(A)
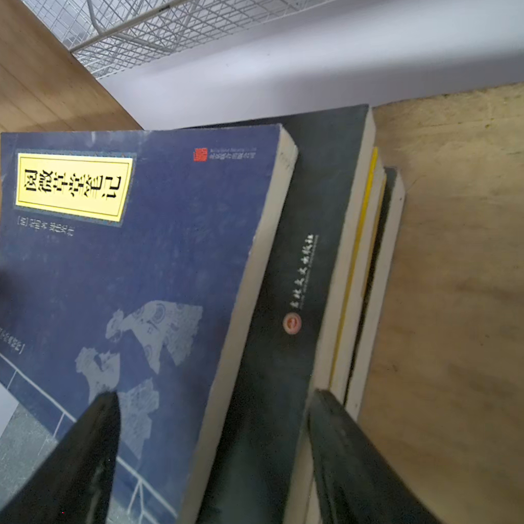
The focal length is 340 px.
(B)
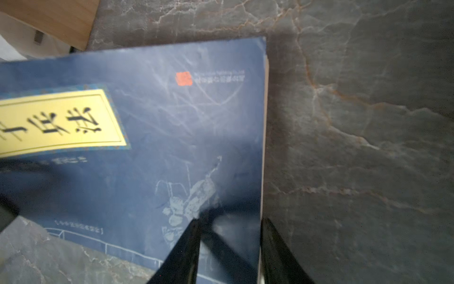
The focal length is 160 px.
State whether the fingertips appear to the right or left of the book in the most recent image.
right
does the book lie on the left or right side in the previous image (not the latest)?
left
